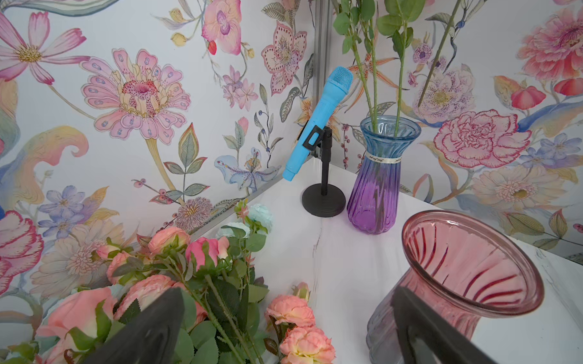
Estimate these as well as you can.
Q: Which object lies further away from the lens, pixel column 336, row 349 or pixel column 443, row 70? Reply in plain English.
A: Pixel column 443, row 70 is the farther one.
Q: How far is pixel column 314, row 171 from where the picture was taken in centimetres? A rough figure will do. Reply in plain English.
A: About 68 cm.
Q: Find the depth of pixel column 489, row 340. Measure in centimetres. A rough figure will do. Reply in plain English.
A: I'd estimate 33 cm.
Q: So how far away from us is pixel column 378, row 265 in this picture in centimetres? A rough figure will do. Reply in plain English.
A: That's 42 cm.
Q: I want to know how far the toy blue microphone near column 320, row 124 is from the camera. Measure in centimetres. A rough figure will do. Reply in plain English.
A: Somewhere near 43 cm.
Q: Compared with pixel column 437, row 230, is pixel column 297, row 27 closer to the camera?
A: No
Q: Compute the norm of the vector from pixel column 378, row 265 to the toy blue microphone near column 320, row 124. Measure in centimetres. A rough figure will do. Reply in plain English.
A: Roughly 28 cm in a straight line.
